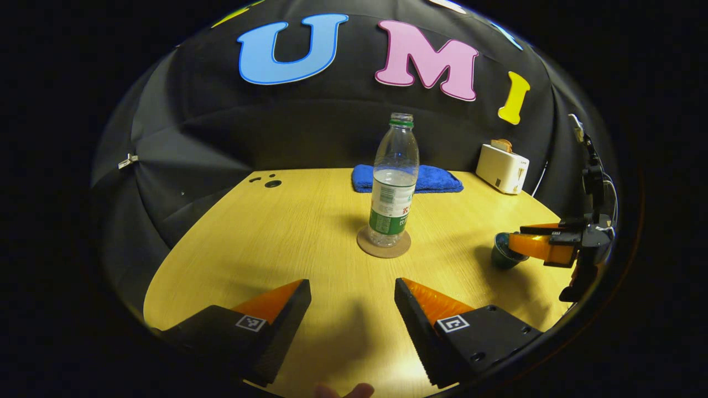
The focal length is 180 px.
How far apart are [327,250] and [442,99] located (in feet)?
1.943

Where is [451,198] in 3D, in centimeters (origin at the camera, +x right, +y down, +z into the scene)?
(26.4, -1.4, 45.8)

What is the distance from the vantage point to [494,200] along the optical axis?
0.452 m

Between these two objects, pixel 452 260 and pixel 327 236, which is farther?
pixel 327 236

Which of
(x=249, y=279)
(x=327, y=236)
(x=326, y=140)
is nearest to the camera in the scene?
(x=249, y=279)

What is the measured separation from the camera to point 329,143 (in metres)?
0.532

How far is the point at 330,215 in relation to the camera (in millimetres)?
371

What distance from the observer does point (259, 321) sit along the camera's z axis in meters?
0.063

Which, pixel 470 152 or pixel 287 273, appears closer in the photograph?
pixel 287 273

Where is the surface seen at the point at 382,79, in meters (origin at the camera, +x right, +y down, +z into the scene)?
(0.070, -0.394, 0.389)

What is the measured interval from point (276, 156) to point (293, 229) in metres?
0.354

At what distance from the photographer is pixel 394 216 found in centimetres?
25.1

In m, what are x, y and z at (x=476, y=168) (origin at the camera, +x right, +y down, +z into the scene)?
(0.523, -0.168, 0.650)

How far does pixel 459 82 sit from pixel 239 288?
0.796 meters

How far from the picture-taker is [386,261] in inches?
10.31

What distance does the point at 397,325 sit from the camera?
0.526ft

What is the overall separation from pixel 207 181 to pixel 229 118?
0.853ft

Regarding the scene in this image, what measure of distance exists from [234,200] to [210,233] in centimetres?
14.9

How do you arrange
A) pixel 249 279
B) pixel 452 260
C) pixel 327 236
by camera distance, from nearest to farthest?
1. pixel 249 279
2. pixel 452 260
3. pixel 327 236

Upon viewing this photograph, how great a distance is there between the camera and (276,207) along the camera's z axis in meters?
0.387

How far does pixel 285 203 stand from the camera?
1.326 ft

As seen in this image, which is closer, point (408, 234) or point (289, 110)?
point (408, 234)

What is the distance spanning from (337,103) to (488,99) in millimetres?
564
